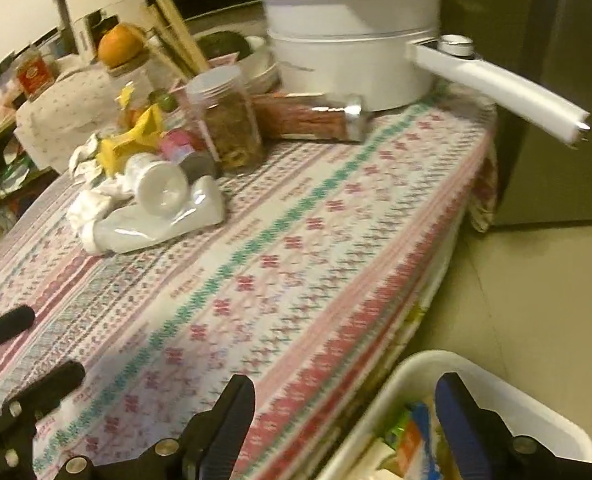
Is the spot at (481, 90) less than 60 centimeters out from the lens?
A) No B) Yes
B) Yes
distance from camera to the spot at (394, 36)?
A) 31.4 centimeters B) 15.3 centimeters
A) 31.4 centimeters
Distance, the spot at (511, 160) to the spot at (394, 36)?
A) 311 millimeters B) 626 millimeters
A) 311 millimeters
